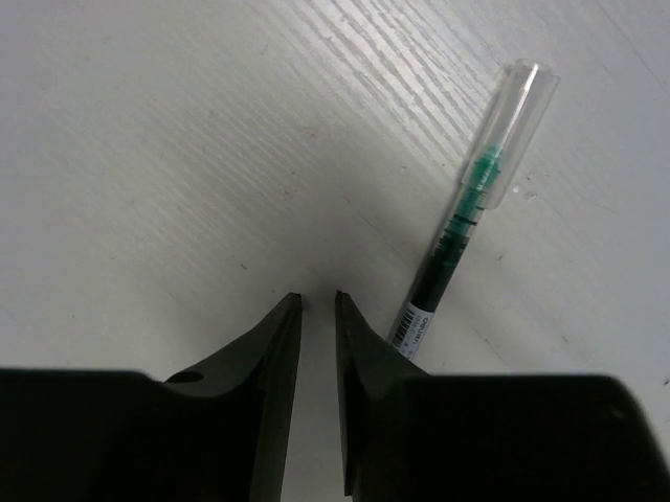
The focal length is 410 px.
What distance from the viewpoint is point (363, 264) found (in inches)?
5.72

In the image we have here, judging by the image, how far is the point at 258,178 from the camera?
139mm

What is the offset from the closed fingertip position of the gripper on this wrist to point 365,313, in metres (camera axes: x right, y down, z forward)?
(0.017, 0.004, 0.001)

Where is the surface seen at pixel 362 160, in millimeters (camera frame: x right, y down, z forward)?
(9, -32, 136)

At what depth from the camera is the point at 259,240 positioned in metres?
0.145

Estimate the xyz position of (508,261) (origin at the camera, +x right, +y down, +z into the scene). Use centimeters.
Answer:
(6.0, 0.2, 14.2)

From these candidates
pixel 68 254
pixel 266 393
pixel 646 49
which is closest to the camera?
pixel 266 393

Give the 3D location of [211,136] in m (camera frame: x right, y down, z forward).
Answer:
(-0.041, -0.040, 0.136)

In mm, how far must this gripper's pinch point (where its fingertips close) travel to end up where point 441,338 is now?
47

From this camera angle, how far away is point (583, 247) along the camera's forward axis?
0.457 feet

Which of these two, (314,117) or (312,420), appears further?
(312,420)

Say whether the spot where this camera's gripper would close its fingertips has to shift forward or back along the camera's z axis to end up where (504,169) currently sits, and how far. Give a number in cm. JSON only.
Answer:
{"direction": "back", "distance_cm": 1.9}

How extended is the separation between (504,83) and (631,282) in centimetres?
8.3

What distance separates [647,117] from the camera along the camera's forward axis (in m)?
0.127

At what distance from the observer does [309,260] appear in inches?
5.75

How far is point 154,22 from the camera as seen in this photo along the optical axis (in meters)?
0.127

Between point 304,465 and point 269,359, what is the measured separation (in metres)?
0.097

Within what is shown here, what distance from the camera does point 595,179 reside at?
13.3 cm

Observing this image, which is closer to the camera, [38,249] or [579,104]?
[579,104]

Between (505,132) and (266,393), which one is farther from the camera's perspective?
(505,132)

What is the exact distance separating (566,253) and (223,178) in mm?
121

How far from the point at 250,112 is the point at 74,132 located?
6.1 centimetres

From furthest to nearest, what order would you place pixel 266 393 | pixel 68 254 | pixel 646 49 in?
pixel 68 254
pixel 646 49
pixel 266 393

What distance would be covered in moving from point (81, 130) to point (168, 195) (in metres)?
0.036

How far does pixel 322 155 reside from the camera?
0.445ft

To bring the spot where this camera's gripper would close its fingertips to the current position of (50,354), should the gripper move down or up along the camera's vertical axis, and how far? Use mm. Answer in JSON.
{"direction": "down", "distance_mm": 22}

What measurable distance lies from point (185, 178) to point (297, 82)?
50mm
